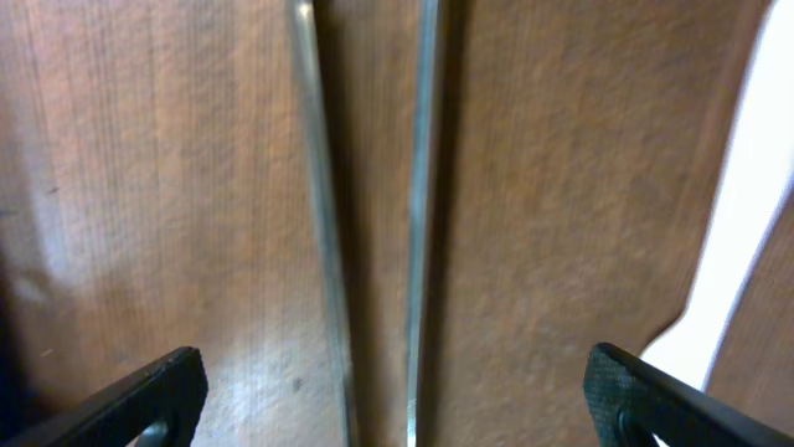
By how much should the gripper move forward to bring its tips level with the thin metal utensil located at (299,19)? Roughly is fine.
5 cm
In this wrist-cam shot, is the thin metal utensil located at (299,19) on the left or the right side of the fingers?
left
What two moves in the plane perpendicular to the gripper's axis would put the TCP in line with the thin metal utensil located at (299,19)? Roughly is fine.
left: 3 cm and up: 7 cm
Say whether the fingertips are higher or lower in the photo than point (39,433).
higher
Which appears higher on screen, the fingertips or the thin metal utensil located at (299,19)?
the thin metal utensil located at (299,19)
